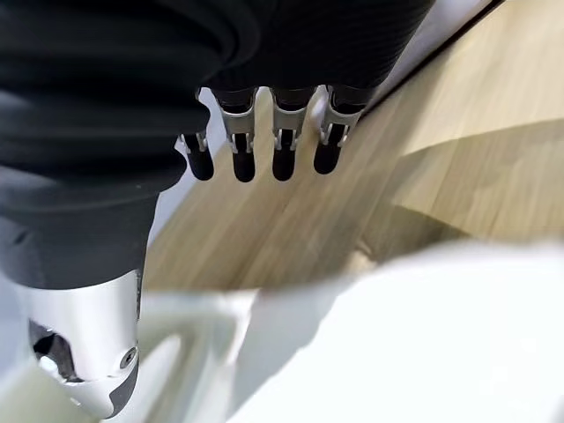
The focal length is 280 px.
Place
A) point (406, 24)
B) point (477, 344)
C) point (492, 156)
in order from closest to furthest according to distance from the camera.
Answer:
1. point (406, 24)
2. point (477, 344)
3. point (492, 156)

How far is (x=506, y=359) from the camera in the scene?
7.9cm

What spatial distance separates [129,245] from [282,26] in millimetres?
61

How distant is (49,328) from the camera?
0.07m

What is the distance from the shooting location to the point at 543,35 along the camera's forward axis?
0.448ft

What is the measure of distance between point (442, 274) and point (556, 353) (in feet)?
0.12

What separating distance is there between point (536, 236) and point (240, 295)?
0.14 metres

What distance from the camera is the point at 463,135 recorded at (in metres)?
0.14

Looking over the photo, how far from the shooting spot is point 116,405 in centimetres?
9.2

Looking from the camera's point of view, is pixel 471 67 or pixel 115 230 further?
pixel 471 67

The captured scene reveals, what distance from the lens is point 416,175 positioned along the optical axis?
146mm

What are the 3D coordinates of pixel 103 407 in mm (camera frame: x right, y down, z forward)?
(-52, 58, 89)

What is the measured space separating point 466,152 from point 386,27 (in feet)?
0.32

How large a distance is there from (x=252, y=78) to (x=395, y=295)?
95mm

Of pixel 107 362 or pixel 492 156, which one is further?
pixel 492 156

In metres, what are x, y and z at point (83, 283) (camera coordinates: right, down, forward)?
(-0.044, 0.014, 0.067)

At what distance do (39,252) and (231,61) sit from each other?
0.06 meters

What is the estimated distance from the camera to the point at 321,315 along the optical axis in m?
0.13

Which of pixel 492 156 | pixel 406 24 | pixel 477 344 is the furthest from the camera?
pixel 492 156

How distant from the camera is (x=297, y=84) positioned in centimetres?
8.0

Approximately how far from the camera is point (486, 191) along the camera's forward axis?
0.12 m

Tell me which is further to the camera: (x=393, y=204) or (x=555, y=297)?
(x=393, y=204)

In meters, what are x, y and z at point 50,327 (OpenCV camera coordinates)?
(-0.054, 0.025, 0.069)
